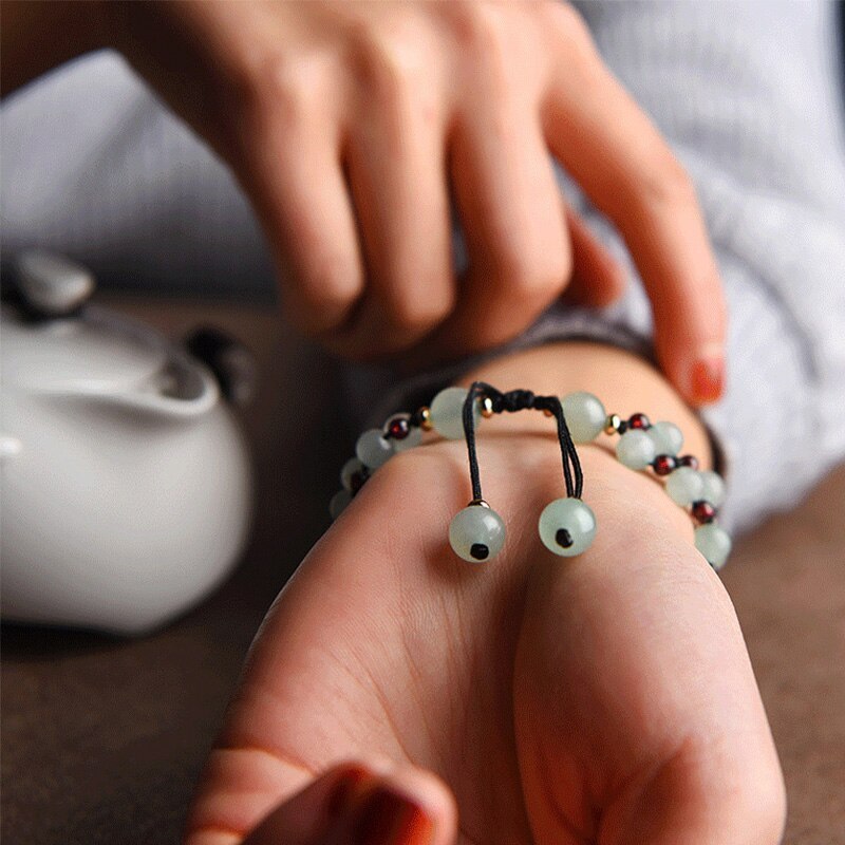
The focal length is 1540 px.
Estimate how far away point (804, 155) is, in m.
0.348
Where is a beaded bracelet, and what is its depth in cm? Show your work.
Location: (573, 429)
Edge pixels: (357, 445), (721, 489)
Size in pixels = sqrt((721 - 357)^2 + (489 - 445)^2) = 367 px
Actual size: about 5.8 cm
Depth = focal length * actual size / size in pixels = 1540 * 5.8 / 367 = 24.3 cm
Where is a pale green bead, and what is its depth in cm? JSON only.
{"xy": [567, 527], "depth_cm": 20.8}
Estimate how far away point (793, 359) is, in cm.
32.3
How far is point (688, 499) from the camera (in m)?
0.244
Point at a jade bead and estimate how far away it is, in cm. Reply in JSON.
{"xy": [476, 533], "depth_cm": 20.9}
